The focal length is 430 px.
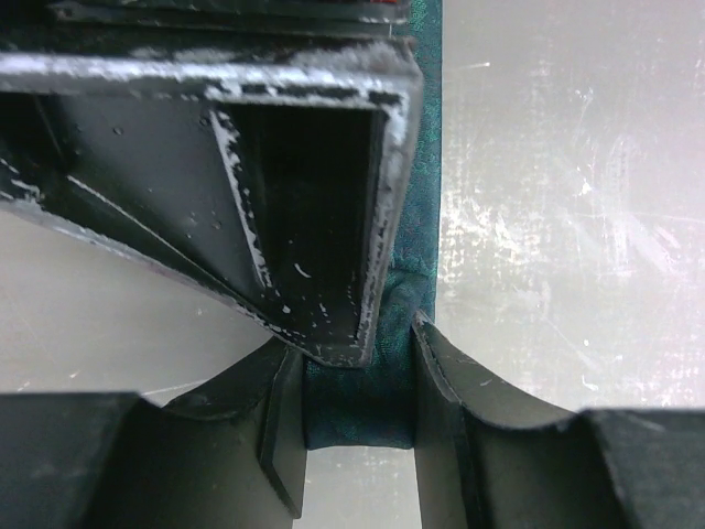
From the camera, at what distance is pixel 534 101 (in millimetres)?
139

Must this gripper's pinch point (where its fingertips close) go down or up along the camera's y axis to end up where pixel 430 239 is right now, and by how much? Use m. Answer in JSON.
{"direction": "up", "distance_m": 0.027}

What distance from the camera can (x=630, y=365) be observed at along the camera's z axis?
155 mm

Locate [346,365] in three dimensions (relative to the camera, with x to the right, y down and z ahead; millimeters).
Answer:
(-3, 26, 111)

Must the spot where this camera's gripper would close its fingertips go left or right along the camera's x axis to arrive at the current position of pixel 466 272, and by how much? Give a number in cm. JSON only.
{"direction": "right", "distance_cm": 3.6}

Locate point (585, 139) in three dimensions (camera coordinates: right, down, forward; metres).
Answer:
(0.075, -0.042, 0.141)

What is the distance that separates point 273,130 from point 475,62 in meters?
0.102

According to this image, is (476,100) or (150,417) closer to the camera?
(150,417)

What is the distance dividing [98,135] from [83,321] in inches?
4.43

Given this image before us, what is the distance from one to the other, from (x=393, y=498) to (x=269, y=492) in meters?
0.103

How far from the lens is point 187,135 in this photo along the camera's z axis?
0.210ft

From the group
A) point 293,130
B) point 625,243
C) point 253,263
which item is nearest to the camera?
point 293,130

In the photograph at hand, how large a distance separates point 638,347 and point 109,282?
0.190 meters

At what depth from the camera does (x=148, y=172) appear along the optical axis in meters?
0.069

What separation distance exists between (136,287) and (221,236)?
9.0 centimetres

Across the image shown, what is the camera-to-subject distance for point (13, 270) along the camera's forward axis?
148 mm

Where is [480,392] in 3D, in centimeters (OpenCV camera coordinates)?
(2.2, 2.3, 7.9)

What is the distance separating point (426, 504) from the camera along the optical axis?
10.2cm

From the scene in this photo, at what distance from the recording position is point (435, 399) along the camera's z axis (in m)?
0.086

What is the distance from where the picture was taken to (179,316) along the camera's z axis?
0.498ft

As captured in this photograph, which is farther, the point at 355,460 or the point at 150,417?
the point at 355,460

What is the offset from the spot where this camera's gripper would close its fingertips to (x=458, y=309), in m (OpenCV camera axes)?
(0.034, -0.004, 0.002)

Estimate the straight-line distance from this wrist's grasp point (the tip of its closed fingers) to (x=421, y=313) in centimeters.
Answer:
2.3

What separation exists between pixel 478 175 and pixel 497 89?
28 millimetres

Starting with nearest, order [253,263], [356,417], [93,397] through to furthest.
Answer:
[93,397], [253,263], [356,417]

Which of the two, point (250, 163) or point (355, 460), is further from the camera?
point (355, 460)

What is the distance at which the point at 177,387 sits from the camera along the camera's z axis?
0.512 ft
